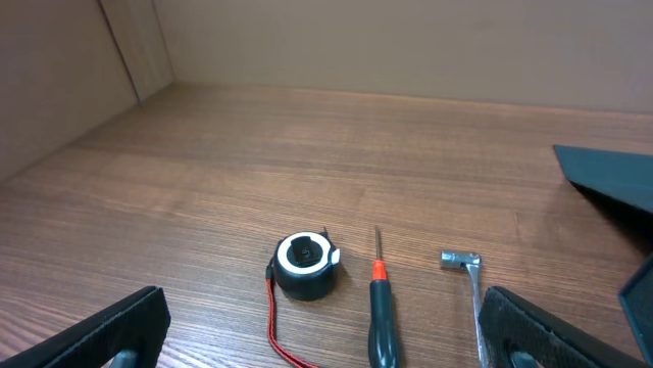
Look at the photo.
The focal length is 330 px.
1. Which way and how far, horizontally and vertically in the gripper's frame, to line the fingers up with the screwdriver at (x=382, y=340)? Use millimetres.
38 millimetres to the right; 124 millimetres down
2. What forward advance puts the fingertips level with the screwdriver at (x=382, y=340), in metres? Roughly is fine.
0.09 metres
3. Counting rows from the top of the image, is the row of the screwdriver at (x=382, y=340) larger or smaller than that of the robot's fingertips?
larger
